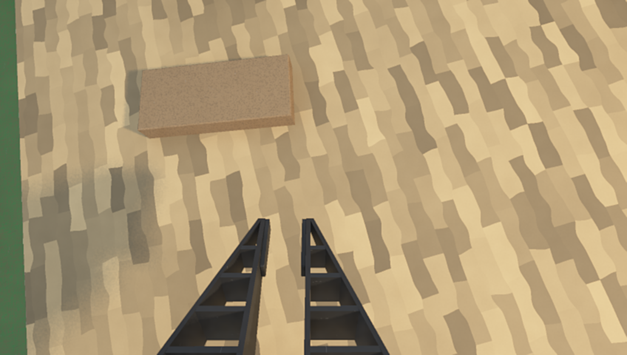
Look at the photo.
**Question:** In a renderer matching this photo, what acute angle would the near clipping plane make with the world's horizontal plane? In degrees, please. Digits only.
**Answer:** 16

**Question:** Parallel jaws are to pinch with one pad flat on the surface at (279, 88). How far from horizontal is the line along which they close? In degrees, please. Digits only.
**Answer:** 90

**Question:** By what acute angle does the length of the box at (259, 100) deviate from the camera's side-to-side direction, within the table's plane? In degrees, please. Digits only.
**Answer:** 3

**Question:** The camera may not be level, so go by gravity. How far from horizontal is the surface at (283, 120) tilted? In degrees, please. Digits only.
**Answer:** 90

